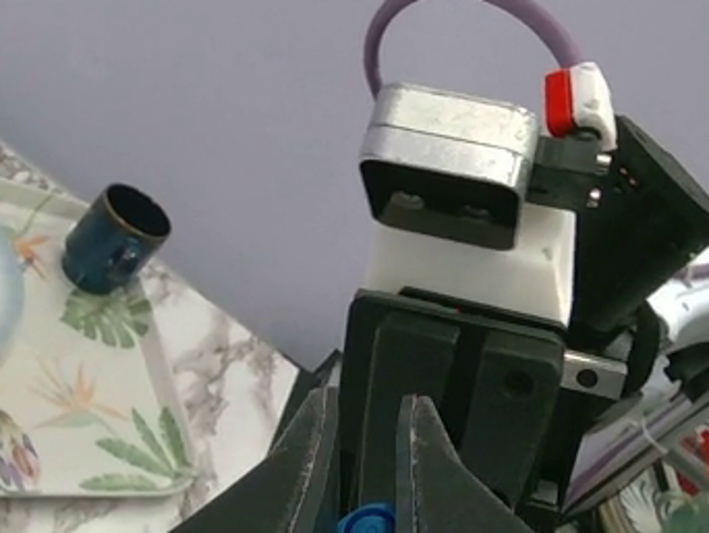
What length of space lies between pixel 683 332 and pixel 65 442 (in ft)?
1.370

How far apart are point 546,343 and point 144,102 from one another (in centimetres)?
66.6

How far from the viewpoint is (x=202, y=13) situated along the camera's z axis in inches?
29.98

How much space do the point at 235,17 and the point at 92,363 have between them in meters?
0.337

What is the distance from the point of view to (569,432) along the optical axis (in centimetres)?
23.9

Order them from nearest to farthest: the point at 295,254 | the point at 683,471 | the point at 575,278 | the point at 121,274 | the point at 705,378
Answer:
the point at 575,278
the point at 705,378
the point at 121,274
the point at 295,254
the point at 683,471

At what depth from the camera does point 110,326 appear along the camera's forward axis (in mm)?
690

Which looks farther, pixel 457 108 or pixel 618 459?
pixel 618 459

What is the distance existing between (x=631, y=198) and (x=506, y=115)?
97 millimetres

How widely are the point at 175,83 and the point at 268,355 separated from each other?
27.6 cm

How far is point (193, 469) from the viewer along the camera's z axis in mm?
634

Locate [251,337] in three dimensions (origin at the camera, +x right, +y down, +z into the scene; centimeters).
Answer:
(-10.2, 7.2, 82.2)

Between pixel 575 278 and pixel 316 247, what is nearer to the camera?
pixel 575 278

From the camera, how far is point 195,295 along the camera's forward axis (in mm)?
810

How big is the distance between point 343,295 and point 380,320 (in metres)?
0.642

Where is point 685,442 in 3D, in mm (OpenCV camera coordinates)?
(614, 327, 1452)

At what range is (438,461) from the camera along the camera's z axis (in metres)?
0.105

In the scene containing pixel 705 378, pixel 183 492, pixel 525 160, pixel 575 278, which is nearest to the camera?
pixel 525 160

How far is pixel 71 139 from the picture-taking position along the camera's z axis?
2.717 feet

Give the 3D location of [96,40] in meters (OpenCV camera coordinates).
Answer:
(-0.240, -0.210, 0.786)

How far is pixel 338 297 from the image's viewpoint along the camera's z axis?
2.835ft

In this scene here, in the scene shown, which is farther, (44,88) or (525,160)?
(44,88)

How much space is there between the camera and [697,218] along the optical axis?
26.8 centimetres
